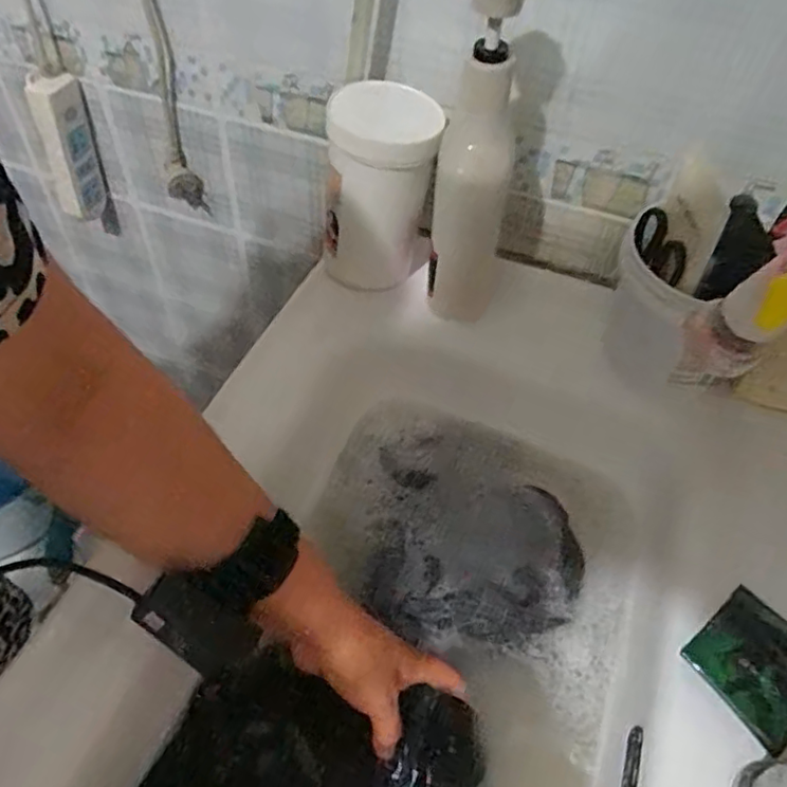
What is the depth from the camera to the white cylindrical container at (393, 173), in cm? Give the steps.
Edges: (390, 81), (364, 291)
Real span across the view ≈ 18.9 cm
Span in pixels = √((390 - 364)² + (291 - 81)²) = 212 px
Focal length ≈ 640 px
Depth = focal length × real span / span in pixels = 640 × 18.9 / 212 = 57.1 cm
